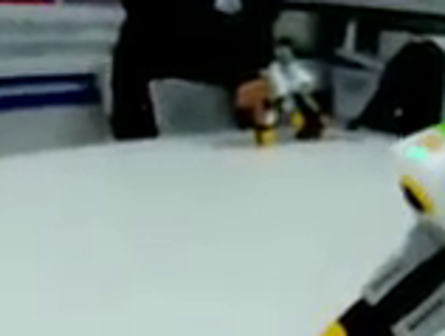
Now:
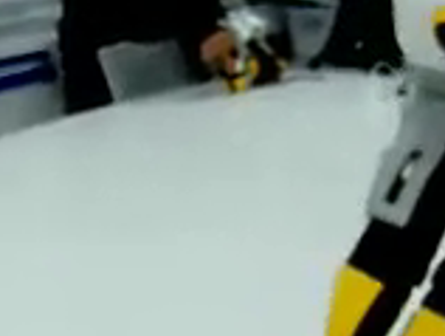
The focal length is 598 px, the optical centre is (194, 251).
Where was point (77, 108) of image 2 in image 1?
[123, 136]
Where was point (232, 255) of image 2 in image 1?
[275, 301]
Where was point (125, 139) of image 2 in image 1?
[169, 174]
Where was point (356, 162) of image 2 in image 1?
[393, 227]
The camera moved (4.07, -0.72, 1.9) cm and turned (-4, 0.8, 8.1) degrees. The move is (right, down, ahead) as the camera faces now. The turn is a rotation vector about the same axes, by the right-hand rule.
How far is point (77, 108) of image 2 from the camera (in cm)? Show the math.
In image 1: (123, 136)
Lens distortion: too large to triangulate
Depth by eye: about 151.1 cm
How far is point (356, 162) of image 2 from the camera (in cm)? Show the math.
In image 1: (393, 227)
Lens distortion: too large to triangulate
Depth by eye: about 86.4 cm
